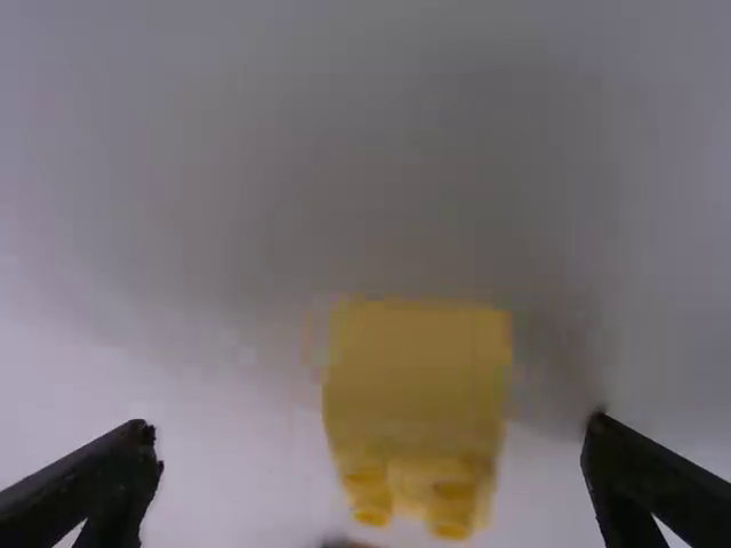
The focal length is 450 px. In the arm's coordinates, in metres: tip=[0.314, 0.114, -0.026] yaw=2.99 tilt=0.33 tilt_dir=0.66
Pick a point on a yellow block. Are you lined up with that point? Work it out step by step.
Yellow block: pixel (418, 388)
Spot straight below the gripper: (370, 443)
Offset right in the picture ≈ 0.009 m
Offset up in the picture ≈ 0.022 m
Picture right, in the arm's axes = (cos(yaw), sin(yaw)) = (cos(2.99), sin(2.99)) = (-0.989, 0.151)
Picture up, in the arm's axes = (-sin(yaw), cos(yaw)) = (-0.151, -0.989)
Move = offset right × picture right + offset up × picture up = 0.009 × (-0.989, 0.151) + 0.022 × (-0.151, -0.989) = (-0.012, -0.020) m
Target = tip + move = (0.314, 0.114) + (-0.012, -0.020) = (0.302, 0.094) m
Length of the move = √((-0.012)² + (-0.020)²) = 0.023 m
Lined up (within 0.02 m)? 0.023 ≥ 0.02, so no
